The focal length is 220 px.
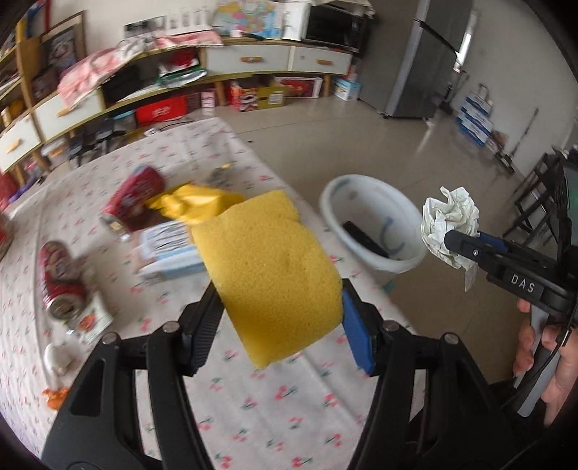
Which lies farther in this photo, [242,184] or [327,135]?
[327,135]

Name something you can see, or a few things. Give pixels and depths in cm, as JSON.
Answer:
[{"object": "yellow wrapper", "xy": [192, 204], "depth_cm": 21.1}, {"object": "yellow sponge", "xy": [271, 268], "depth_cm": 10.4}, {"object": "table", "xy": [253, 398], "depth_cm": 14.8}, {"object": "pale blue box", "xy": [170, 250], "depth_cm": 18.5}]

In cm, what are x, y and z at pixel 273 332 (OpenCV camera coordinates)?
(-0.3, 4.8, 9.4)

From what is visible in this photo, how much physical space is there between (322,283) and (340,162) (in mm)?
888

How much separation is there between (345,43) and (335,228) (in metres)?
1.417

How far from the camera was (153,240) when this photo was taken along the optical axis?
0.188 metres

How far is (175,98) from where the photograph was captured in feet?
3.050

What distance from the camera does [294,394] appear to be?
6.03 inches

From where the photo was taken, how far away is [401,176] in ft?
3.019

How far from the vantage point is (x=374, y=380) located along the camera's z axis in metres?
0.163

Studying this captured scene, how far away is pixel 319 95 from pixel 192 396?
1.681m

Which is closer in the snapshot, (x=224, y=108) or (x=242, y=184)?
(x=242, y=184)

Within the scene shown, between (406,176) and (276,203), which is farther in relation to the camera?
(406,176)

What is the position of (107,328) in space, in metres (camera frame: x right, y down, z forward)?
(-0.177, 0.104, 0.159)

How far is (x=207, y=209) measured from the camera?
0.626 feet

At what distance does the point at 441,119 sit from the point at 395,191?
2568 millimetres

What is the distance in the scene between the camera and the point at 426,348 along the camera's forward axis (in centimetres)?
6.1

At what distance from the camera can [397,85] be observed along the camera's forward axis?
110.9cm
